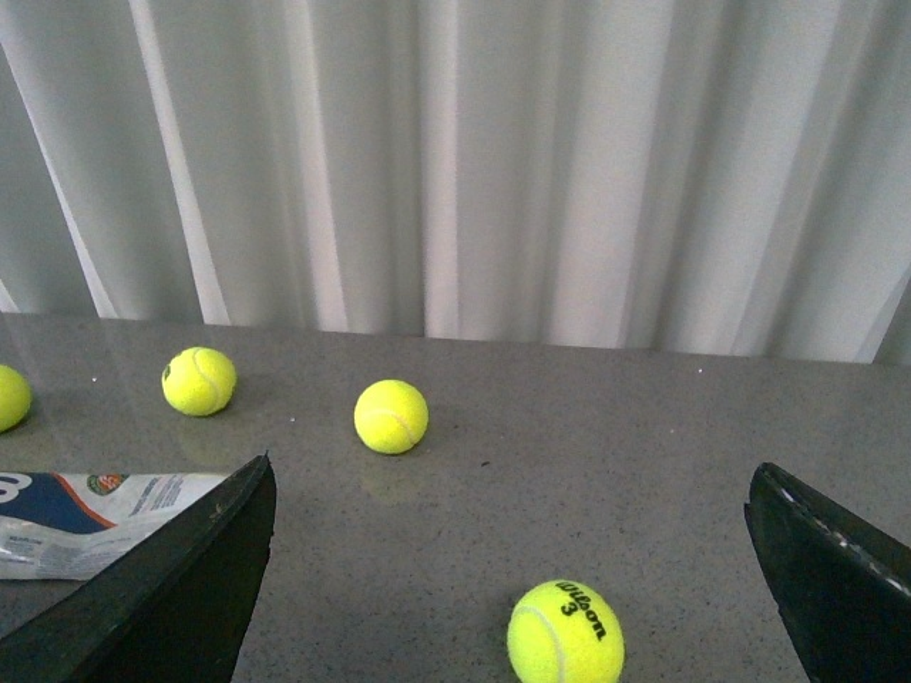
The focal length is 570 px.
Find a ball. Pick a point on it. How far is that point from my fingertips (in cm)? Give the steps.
Where the fingertips would meet: pixel (500, 475), depth ≈ 10.0 cm
Ball: pixel (564, 636), depth ≈ 31.1 cm
Ahead = object depth - fingertip depth = 31.1 - 10.0 = 21.1 cm
Right of the fingertips ≈ 5.2 cm
Down from the fingertips ≈ 13.7 cm
Straight-line distance = sqrt(ahead^2 + right^2 + down^2) = sqrt(21.1^2 + 5.2^2 + 13.7^2) = 25.7 cm
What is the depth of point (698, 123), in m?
0.595
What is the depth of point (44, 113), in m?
0.597
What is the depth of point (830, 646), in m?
0.080
